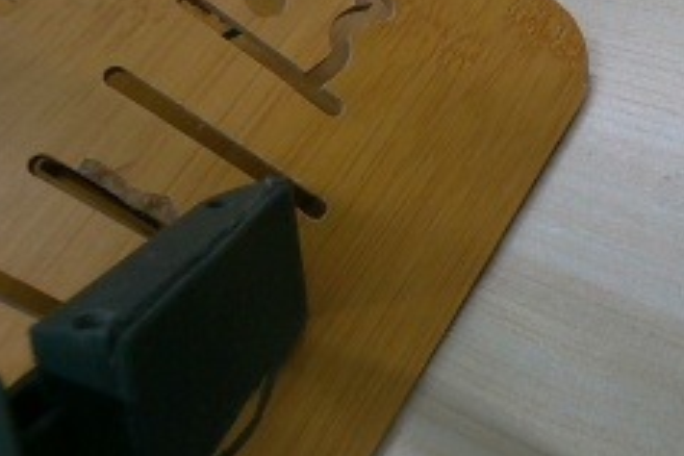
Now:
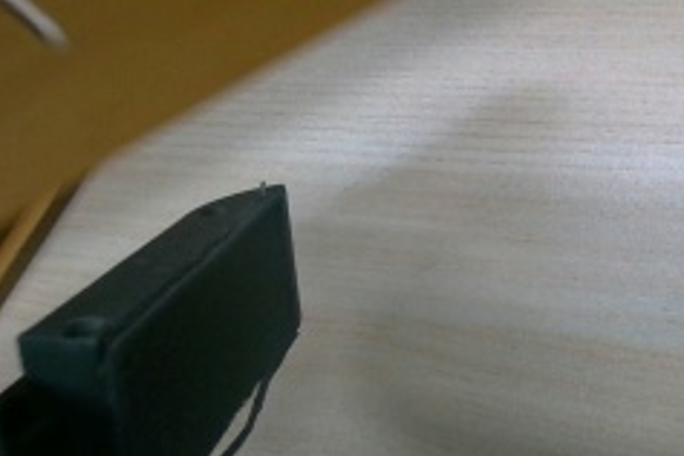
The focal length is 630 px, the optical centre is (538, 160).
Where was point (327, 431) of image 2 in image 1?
[636, 446]
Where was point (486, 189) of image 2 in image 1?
out of view
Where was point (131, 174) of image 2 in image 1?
hidden
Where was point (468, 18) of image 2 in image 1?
out of view
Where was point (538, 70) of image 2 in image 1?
out of view
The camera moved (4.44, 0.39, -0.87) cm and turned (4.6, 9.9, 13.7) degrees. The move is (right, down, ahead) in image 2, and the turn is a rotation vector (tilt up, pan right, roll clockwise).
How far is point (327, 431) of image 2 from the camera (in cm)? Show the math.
Same point in image 1: (636, 446)
Lens distortion: small
Without the rotation = (636, 446) rotated by (-4.6, -9.9, -13.7) degrees = (601, 483)
Parallax in x = 601 - 327 = 274 px
Pixels from centre = 601 - 538 = 63 px
Depth = (focal length * move right - pixels from centre * move ahead) / parallax = (630 * 4.44 - 63 * (-0.87)) / 274 = (2797.2 - (-54.81)) / 274 = 2852.01 / 274 = 10.4 cm
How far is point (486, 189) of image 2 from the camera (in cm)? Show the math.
Same point in image 1: out of view, so can't triangulate
Estimated depth ~ 12.2 cm
